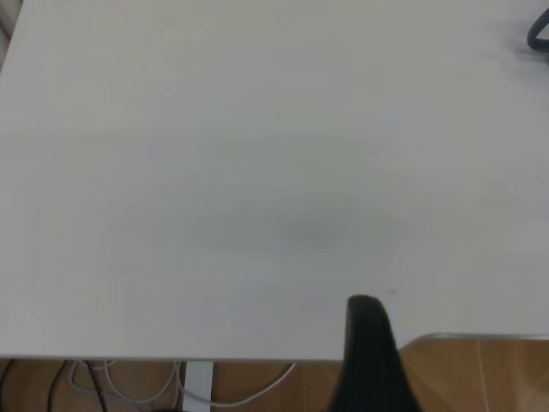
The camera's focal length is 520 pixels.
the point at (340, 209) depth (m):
0.507
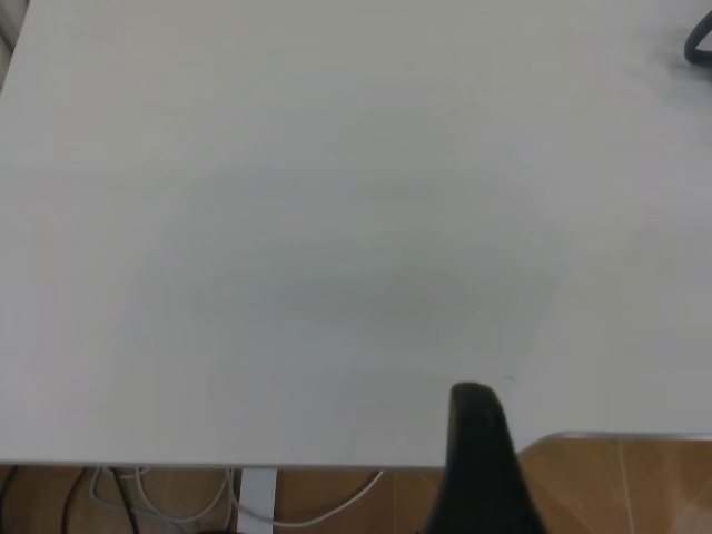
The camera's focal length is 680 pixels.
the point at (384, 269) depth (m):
0.508
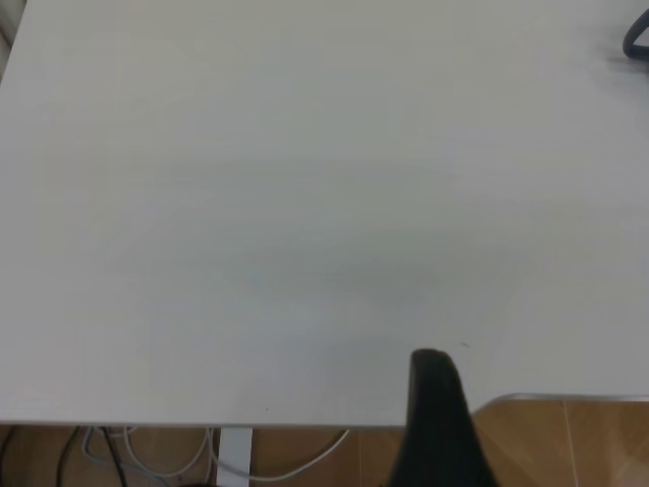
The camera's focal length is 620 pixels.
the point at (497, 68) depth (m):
0.584
